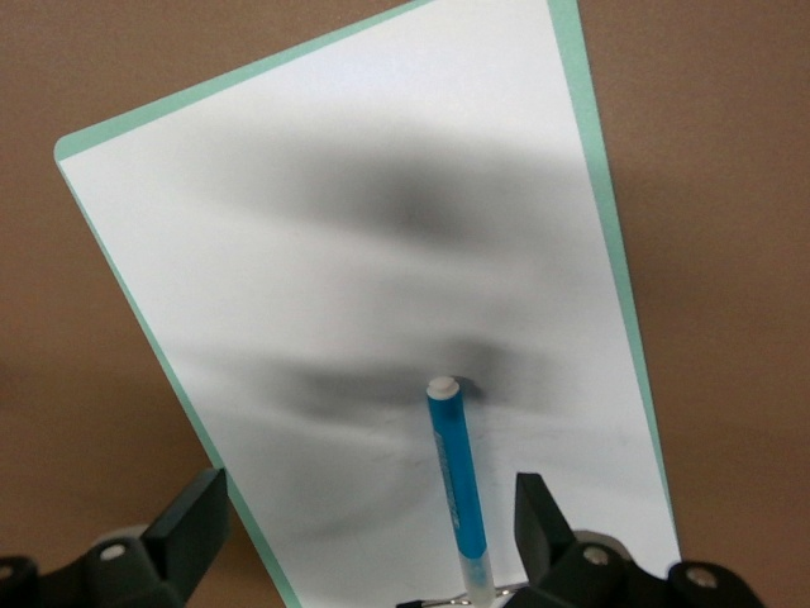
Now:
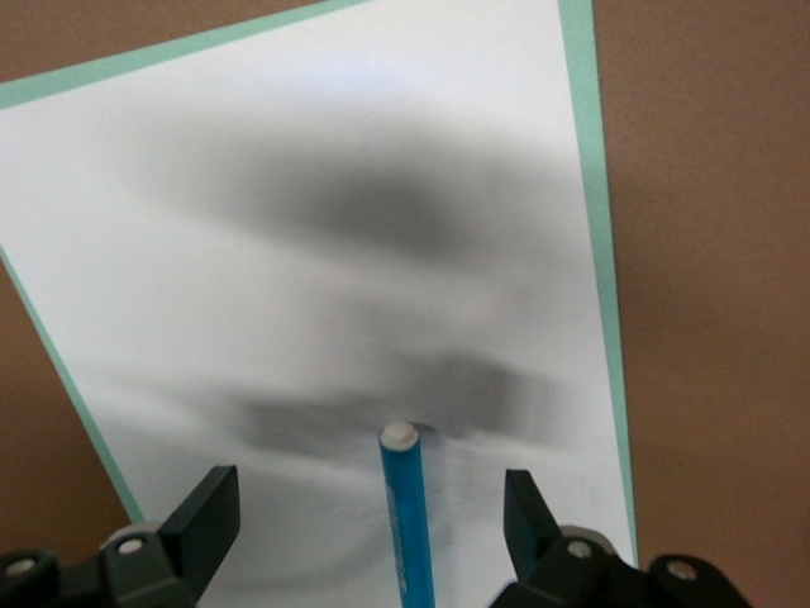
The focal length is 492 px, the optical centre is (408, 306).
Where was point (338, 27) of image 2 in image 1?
[365, 44]
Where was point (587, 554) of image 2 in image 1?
on the gripper
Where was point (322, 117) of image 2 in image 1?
[356, 120]
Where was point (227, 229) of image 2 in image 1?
[285, 222]
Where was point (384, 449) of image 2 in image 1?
[430, 399]
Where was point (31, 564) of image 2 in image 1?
on the gripper
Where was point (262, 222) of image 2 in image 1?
[313, 213]
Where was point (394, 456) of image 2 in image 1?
[439, 406]
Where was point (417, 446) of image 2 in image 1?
[458, 395]
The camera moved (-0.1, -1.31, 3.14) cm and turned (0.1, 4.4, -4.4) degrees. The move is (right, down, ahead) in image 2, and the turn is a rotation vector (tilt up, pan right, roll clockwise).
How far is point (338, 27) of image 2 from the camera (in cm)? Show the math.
Match in image 1: (365, 44)
Lens distortion: small
Without the rotation = (365, 44) rotated by (-0.1, -4.4, 4.4) degrees = (347, 39)
Parallax in y = 39 − 27 = 12 px
Pixels from centre = 39 − 306 = -267 px
Depth = (focal length × move down − pixels from centre × move ahead) ÷ parallax = (492 × (-1.31) − (-267) × 3.14) ÷ 12 = (-644.52 − (-838.38)) ÷ 12 = 193.86 ÷ 12 = 16.2 cm
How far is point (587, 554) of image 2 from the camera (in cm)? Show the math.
Match in image 1: it moves with the camera, so can't triangulate
Depth ≈ 10.4 cm
